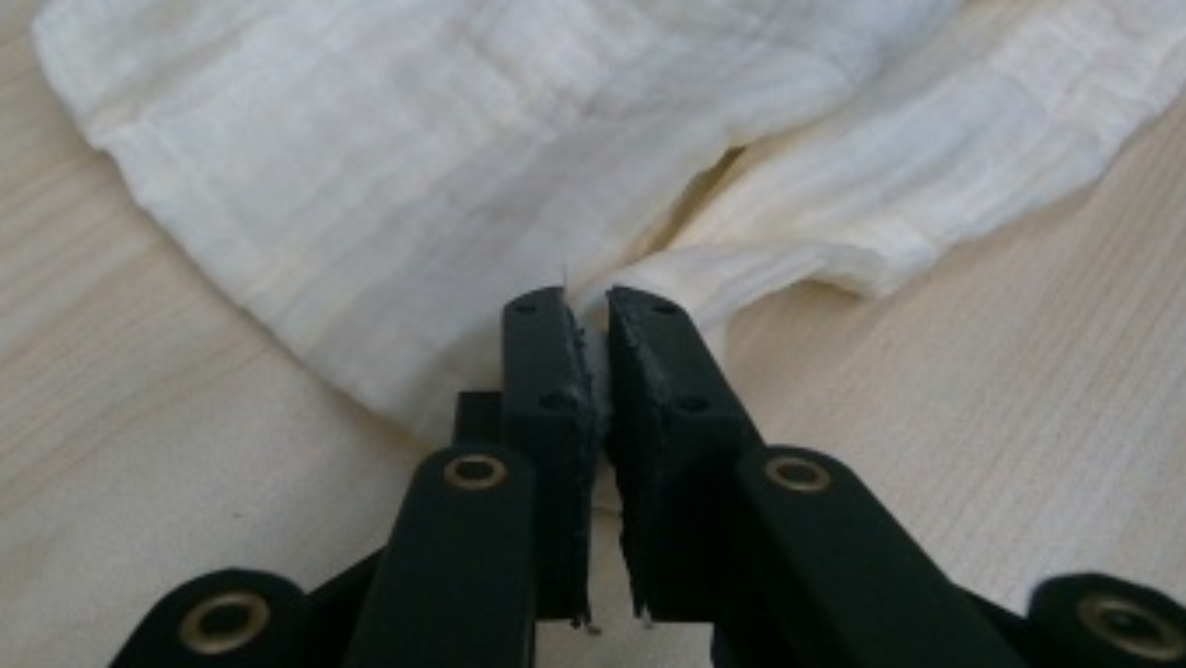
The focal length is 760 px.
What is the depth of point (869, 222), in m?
0.131
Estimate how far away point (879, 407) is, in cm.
13.0
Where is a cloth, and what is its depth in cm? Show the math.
Location: (414, 85)
Endpoints: (120, 164), (1103, 164)
Apparent span = 1103 - 120 = 983 px
Real span ≈ 18.6 cm
Distance = focal length * real span / apparent span = 760 * 18.6 / 983 = 14.4 cm
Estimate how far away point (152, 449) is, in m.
0.125
